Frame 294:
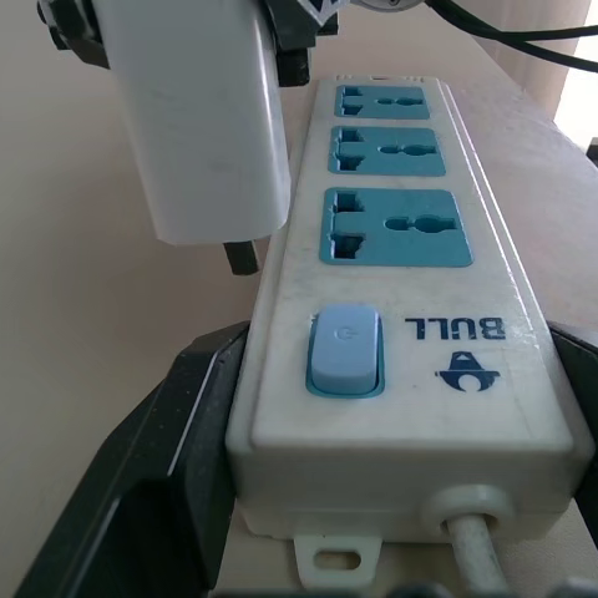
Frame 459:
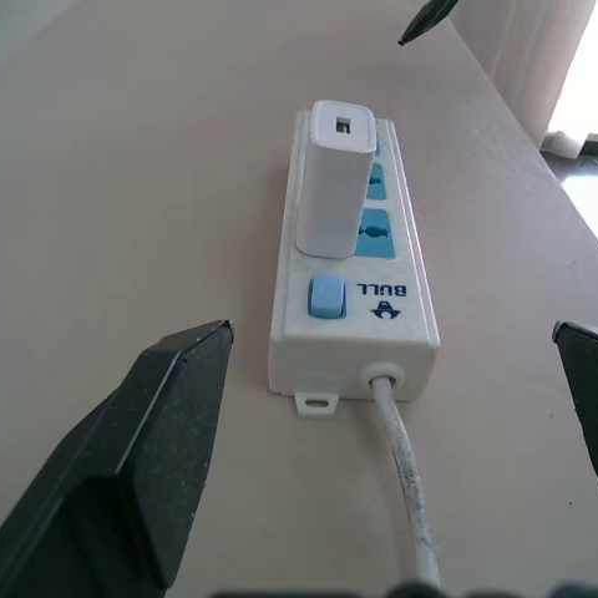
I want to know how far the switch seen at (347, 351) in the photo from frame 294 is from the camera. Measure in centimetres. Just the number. 8.1
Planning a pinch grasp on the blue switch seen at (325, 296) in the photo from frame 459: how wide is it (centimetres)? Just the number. 1.2
